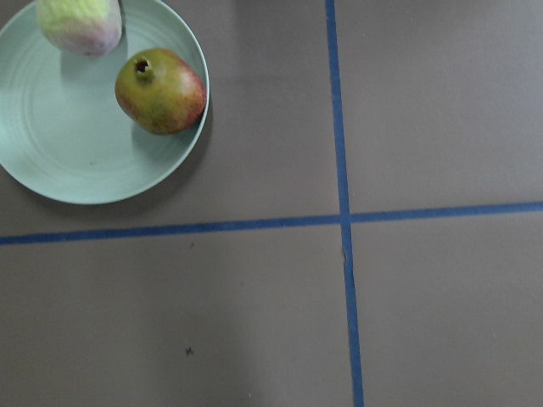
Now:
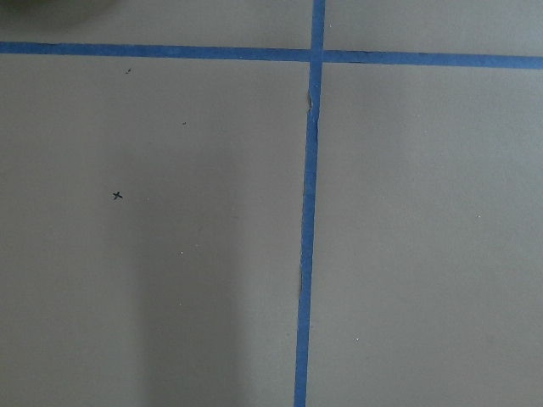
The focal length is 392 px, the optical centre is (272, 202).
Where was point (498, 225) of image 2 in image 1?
[509, 342]
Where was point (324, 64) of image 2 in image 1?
[352, 224]
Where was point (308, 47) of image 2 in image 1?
[337, 212]
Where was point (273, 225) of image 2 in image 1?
[325, 363]
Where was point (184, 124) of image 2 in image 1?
[242, 284]
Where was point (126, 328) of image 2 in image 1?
out of view
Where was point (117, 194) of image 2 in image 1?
[189, 350]
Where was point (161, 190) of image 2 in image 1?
[227, 343]
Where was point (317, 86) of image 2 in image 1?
[349, 243]
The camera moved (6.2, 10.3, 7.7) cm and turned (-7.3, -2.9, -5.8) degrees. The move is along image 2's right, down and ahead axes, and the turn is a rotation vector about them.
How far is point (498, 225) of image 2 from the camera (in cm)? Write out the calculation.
Same point in image 1: (509, 342)
Lens distortion: small
With the camera's turn undone = (509, 342) rotated by (7.3, 2.9, 5.8) degrees = (514, 315)
Disparity in y = 315 - 225 = 90 px
Pixels from centre = 315 - 202 = 113 px
Depth = (focal length * move down - pixels from centre * move ahead) / disparity = (392 * 10.3 - 113 * 7.7) / 90 = (4037.6 - 870.1) / 90 = 3167.5 / 90 = 35.2 cm
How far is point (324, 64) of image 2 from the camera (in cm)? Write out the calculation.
Same point in image 1: (352, 224)
Lens distortion: small
With the camera's turn undone = (352, 224) rotated by (7.3, 2.9, 5.8) degrees = (373, 183)
Disparity in y = 183 - 64 = 119 px
Pixels from centre = 183 - 202 = -19 px
Depth = (focal length * move down - pixels from centre * move ahead) / disparity = (392 * 10.3 - (-19) * 7.7) / 119 = (4037.6 - (-146.3)) / 119 = 4183.9 / 119 = 35.2 cm
